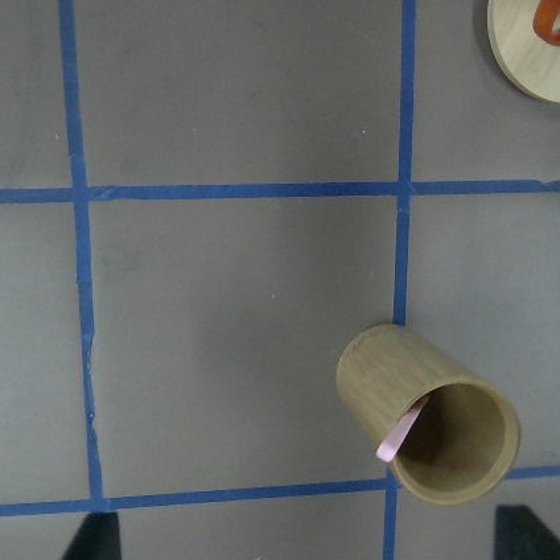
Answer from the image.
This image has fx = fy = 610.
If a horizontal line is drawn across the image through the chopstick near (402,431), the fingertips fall below it.
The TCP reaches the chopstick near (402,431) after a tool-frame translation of 74mm right, 39mm down and 203mm forward.
